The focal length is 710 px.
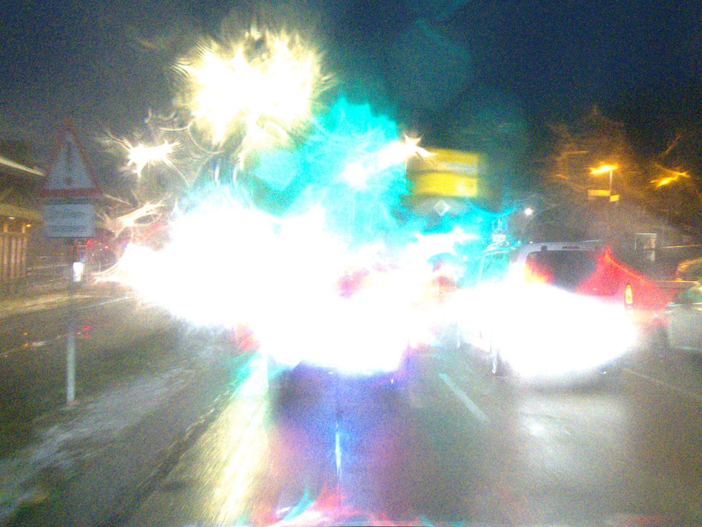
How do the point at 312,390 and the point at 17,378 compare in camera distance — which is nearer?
the point at 312,390

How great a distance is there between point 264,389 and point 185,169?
2553mm

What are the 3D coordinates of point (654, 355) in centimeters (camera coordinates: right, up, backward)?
(381, -110, -879)

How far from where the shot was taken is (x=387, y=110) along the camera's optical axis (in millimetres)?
32402

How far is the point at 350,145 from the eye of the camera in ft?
107

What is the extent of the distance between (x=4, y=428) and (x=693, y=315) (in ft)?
25.3

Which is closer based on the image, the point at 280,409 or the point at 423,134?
the point at 280,409

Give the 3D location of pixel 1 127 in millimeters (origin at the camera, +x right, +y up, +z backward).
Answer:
(-3039, 1130, -6259)

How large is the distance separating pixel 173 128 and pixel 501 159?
27.6 m

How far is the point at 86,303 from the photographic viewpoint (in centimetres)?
2241

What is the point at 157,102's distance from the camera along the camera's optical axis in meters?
6.39

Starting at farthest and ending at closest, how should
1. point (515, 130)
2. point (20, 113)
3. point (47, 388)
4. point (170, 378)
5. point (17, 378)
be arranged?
1. point (515, 130)
2. point (17, 378)
3. point (170, 378)
4. point (47, 388)
5. point (20, 113)

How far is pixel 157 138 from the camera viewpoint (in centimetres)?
660

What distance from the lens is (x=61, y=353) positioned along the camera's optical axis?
11.9m

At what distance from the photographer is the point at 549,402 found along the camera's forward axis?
8.58 m

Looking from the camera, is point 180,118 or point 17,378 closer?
point 180,118

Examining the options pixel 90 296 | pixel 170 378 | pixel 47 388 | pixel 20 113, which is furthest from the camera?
pixel 90 296

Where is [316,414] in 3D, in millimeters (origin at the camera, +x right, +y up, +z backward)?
(-384, -1584, -7831)

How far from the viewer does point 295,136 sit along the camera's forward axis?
73872mm

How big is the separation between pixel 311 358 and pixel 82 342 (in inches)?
274

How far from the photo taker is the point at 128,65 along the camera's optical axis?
21.0 ft

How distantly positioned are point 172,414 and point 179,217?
1735mm

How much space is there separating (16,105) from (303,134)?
224 ft
